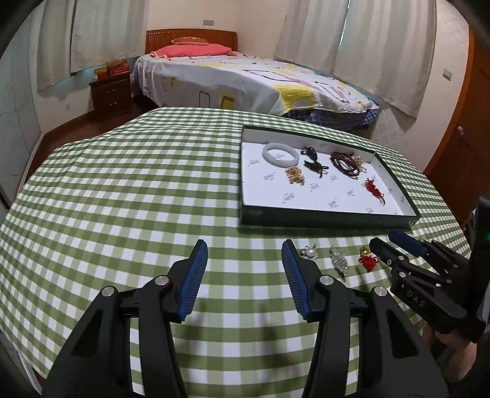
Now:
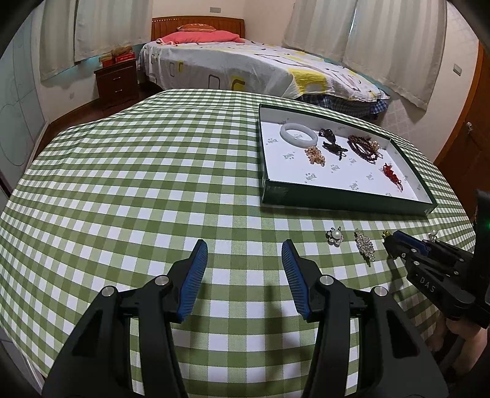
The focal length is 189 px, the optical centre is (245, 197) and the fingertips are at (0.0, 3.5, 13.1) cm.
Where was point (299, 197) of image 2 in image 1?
[276, 218]
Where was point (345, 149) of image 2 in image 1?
[327, 166]
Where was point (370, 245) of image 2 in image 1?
[345, 261]
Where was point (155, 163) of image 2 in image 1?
[144, 186]
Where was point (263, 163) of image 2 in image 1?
[242, 187]
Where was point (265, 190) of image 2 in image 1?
[242, 213]
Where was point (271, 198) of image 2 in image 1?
[248, 219]
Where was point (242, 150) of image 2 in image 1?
[224, 172]
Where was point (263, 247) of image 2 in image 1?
[239, 265]
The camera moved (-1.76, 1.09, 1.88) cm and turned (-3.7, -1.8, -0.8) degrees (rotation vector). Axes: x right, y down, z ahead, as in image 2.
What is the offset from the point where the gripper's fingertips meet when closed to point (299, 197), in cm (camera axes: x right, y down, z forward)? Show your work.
Same point in image 1: (276, 218)
Lens distortion: too large to triangulate
Depth by eye ~ 19.7 cm
Right of the camera ~ 5.8 cm
Down from the camera ~ 0.0 cm
Offset = (right, down, depth) - fingertips = (5.8, 0.0, 19.7) - (0.0, 3.5, 13.1) = (5.8, -3.5, 6.6) cm
If I closed now, would that point be between the fingertips? no
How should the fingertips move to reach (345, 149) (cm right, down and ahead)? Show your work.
Same point in image 1: (327, 166)
Lens distortion: too large to triangulate
Depth by eye ~ 29.3 cm
Right of the camera ~ 17.8 cm
Down from the camera ~ -8.6 cm
Offset = (right, down, depth) - fingertips = (17.8, -8.6, 29.3) - (0.0, 3.5, 13.1) = (17.8, -12.1, 16.2) cm
If I closed now, would that point be between the fingertips? no
